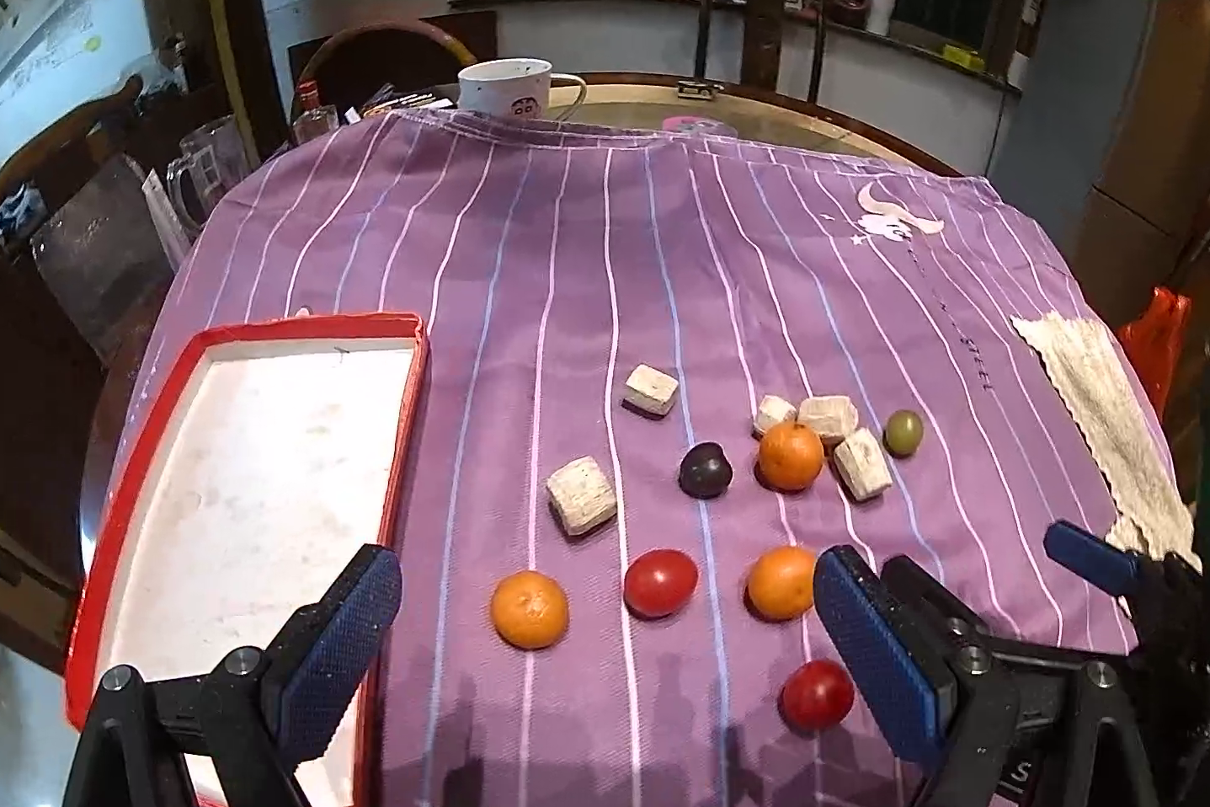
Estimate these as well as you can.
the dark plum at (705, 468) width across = 28 millimetres
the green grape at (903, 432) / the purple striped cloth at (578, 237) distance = 292 millimetres
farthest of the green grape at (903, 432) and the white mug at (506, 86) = the white mug
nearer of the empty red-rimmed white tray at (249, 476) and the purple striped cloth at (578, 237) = the empty red-rimmed white tray
